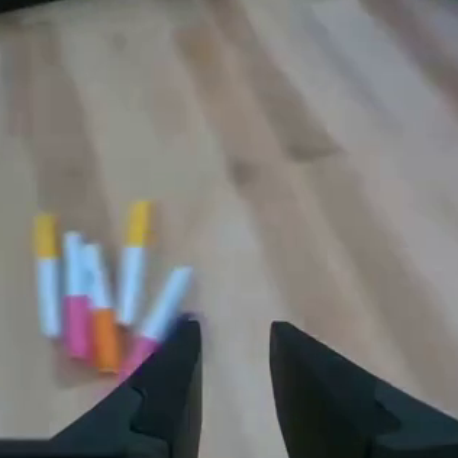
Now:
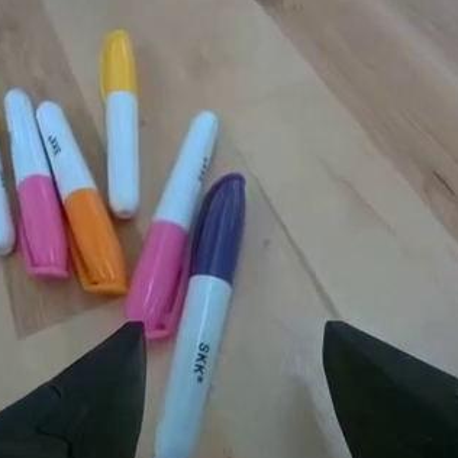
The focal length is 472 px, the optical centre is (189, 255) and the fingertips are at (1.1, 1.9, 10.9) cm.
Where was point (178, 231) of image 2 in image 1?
[152, 344]
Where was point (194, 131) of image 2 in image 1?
[174, 280]
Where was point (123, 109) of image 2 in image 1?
[134, 261]
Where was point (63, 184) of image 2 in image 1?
[93, 303]
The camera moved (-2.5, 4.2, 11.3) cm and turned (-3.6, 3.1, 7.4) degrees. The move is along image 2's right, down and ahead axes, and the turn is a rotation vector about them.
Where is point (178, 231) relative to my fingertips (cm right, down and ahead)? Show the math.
In image 1: (152, 344)
Lens distortion: small
With the camera's turn undone = (152, 344) rotated by (3.6, -3.1, -7.4) degrees = (137, 320)
Shift in y = 320 - 231 = 89 px
Pixels from centre = 320 - 255 = 65 px
Depth = (focal length * move down - pixels from centre * move ahead) / shift = (472 * 4.2 - 65 * 11.3) / 89 = (1982.4 - 734.5) / 89 = 1247.9 / 89 = 14.0 cm
Right of the camera = (x - centre x) * depth / focal length = (178 - 189) * 14.0 / 472 = -0.3 cm
Down from the camera = (y - centre y) * depth / focal length = (231 - 255) * 14.0 / 472 = -0.7 cm
Offset = (right, down, depth) - fingertips = (-0.3, -0.7, 14.0) - (1.1, 1.9, 10.9) = (-1.4, -2.6, 3.1) cm
Between the fingers? no
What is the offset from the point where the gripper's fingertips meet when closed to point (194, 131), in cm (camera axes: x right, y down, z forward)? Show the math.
In image 1: (174, 280)
Lens distortion: small
With the camera's turn undone = (174, 280) rotated by (3.6, -3.1, -7.4) degrees = (150, 254)
Shift in y = 254 - 131 = 123 px
Pixels from centre = 254 - 255 = -1 px
Depth = (focal length * move down - pixels from centre * move ahead) / shift = (472 * 4.2 - (-1) * 11.3) / 123 = (1982.4 - (-11.3)) / 123 = 1993.7 / 123 = 16.2 cm
Right of the camera = (x - centre x) * depth / focal length = (194 - 189) * 16.2 / 472 = 0.2 cm
Down from the camera = (y - centre y) * depth / focal length = (131 - 255) * 16.2 / 472 = -4.3 cm
Offset = (right, down, depth) - fingertips = (0.2, -4.3, 16.2) - (1.1, 1.9, 10.9) = (-0.9, -6.2, 5.3) cm
Between the fingers? no
